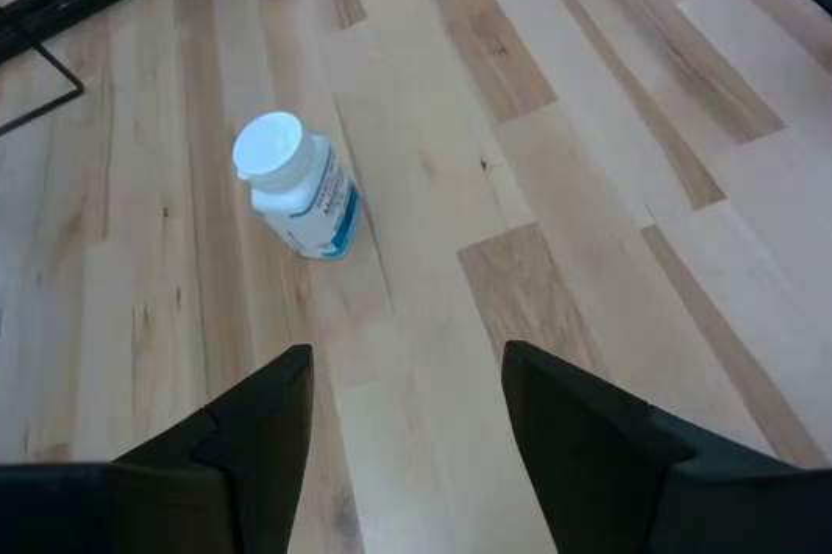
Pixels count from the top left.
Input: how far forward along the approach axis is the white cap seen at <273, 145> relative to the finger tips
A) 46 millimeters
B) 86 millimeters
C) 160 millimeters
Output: C
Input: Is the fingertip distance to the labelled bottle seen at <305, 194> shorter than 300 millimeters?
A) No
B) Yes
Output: B
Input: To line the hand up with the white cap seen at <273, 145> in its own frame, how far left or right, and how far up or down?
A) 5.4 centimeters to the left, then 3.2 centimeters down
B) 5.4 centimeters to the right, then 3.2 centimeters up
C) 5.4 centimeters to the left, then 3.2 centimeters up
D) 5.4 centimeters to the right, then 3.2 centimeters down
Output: C
